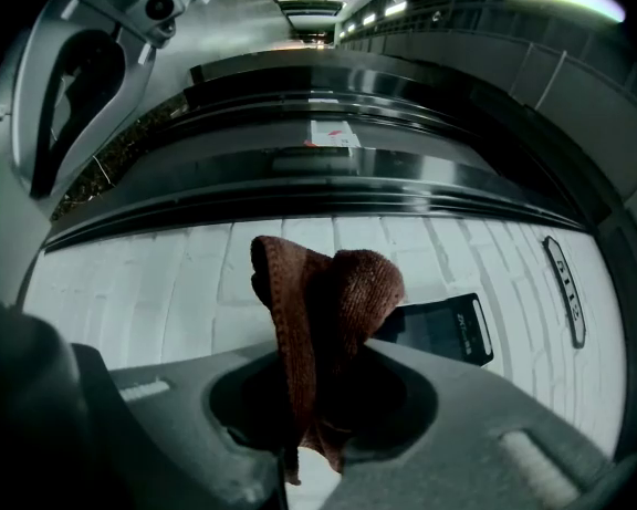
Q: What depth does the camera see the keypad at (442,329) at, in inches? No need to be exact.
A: ~5 in.
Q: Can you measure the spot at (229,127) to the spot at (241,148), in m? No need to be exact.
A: ~0.35 m.
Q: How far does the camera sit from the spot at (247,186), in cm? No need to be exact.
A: ~18 cm.
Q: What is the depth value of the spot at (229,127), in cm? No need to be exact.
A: ~80 cm.
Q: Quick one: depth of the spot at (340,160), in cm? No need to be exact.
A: ~19 cm.
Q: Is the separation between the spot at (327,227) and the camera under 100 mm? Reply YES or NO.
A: NO.
